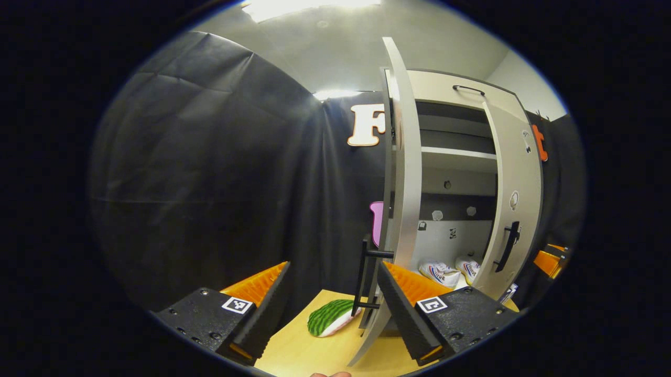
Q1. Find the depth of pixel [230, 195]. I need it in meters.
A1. About 0.43 m.

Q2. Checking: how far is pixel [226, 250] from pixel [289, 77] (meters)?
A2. About 0.87 m.

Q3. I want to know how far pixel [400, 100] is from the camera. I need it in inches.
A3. About 5 in.

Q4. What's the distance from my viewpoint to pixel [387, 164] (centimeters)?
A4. About 36 cm.

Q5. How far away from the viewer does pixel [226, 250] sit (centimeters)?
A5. About 40 cm.

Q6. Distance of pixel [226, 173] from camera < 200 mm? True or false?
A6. False.

